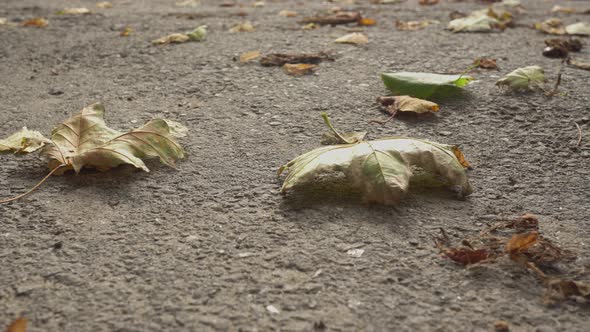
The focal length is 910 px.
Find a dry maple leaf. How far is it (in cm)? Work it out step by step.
Location: (110, 143)
Endpoints: (45, 145), (176, 142)
Size in pixels = sqrt((176 - 45)**2 + (145 - 142)**2) = 131 px
Real size ~ 10.1 cm
Distance = focal length * real size / size in pixels = 910 * 10.1 / 131 = 70.2 cm
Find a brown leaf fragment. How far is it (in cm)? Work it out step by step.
Location: (294, 58)
Endpoints: (260, 60), (333, 57)
Size in pixels = sqrt((333 - 260)**2 + (60 - 57)**2) = 73 px
Real size ~ 8.2 cm
Distance = focal length * real size / size in pixels = 910 * 8.2 / 73 = 102.2 cm
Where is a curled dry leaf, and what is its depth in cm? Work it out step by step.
Location: (382, 168)
Endpoints: (280, 168), (464, 170)
Size in pixels = sqrt((464 - 280)**2 + (170 - 168)**2) = 184 px
Real size ~ 12.8 cm
Distance = focal length * real size / size in pixels = 910 * 12.8 / 184 = 63.3 cm
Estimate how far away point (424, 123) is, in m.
0.78
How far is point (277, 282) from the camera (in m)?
0.56
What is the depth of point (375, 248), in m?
0.59
